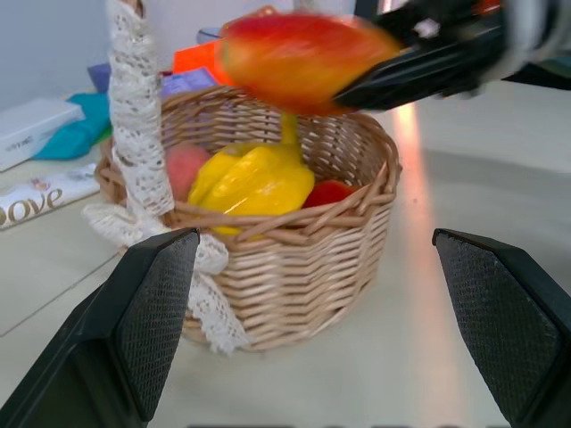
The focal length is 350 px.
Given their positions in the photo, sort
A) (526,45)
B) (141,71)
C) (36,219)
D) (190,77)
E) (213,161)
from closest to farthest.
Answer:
1. (141,71)
2. (526,45)
3. (213,161)
4. (36,219)
5. (190,77)

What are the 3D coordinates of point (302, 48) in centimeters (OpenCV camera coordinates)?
(0.9, -8.7, 18.2)

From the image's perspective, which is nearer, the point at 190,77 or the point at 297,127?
the point at 297,127

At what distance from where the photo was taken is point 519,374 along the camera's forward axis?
6.7cm

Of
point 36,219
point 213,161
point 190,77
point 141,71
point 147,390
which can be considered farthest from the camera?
point 190,77

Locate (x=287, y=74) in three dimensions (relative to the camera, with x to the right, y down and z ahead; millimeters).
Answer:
(1, -75, 188)

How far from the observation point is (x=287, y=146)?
0.267 metres

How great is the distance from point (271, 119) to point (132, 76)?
0.197 m

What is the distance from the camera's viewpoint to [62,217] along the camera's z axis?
0.332m

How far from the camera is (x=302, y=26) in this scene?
185 millimetres

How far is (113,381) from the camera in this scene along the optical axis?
0.061 meters

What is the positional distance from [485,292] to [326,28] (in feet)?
0.514

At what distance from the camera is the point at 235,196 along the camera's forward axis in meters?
0.220

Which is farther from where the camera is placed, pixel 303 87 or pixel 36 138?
pixel 36 138

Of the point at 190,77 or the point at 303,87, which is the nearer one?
the point at 303,87

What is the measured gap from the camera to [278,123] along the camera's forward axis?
12.65 inches

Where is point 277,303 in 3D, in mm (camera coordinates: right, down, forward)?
(-5, 49, 193)

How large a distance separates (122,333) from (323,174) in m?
0.266

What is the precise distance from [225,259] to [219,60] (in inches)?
4.79

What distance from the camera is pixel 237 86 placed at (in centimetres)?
21.2

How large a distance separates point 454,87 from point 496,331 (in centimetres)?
15.6

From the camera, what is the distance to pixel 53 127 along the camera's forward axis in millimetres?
437

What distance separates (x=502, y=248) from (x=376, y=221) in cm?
13.0
